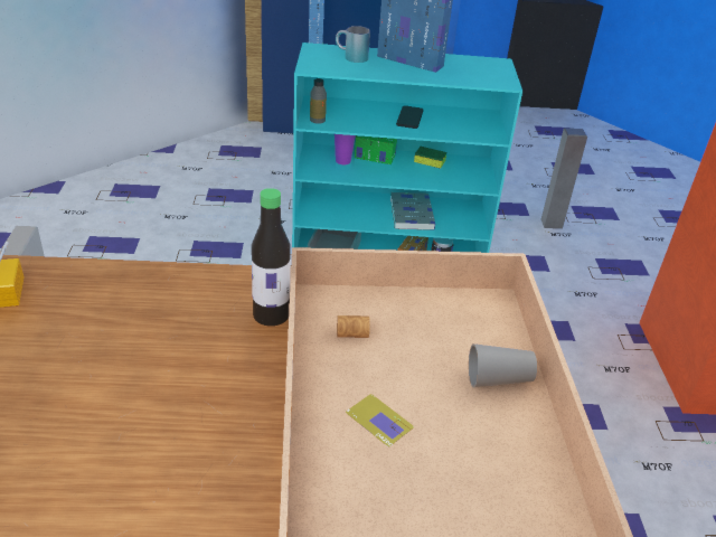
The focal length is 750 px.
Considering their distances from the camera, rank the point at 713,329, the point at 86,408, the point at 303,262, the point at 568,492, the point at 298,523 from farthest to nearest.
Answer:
1. the point at 713,329
2. the point at 303,262
3. the point at 86,408
4. the point at 568,492
5. the point at 298,523

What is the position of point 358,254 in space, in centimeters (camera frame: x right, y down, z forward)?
(0.1, -2.4, 125.9)

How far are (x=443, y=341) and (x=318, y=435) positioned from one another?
28.1 cm

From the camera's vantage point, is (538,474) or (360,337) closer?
(538,474)

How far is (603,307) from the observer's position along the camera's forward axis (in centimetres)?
274.3

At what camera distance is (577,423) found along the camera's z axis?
3.274 ft

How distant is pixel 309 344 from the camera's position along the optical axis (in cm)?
117.2

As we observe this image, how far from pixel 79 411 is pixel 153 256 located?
1.833 metres

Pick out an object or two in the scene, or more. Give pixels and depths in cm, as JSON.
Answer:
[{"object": "cylinder", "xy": [352, 326], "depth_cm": 116.8}, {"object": "bottle", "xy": [271, 263], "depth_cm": 112.9}, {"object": "cup", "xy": [500, 366], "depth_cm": 108.3}, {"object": "card", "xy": [379, 420], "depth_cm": 105.4}]

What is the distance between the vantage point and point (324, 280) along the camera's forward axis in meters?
1.288

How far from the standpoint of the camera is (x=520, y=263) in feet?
4.192

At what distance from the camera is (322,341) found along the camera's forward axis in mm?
1178

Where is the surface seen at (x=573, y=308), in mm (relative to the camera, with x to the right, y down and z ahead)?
(790, 146, 2726)

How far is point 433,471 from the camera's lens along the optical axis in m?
0.989

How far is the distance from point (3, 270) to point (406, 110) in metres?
1.439

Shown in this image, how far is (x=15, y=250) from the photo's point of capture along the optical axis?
2.019 metres

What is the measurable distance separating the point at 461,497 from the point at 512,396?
0.207m

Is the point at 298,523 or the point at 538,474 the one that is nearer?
the point at 298,523
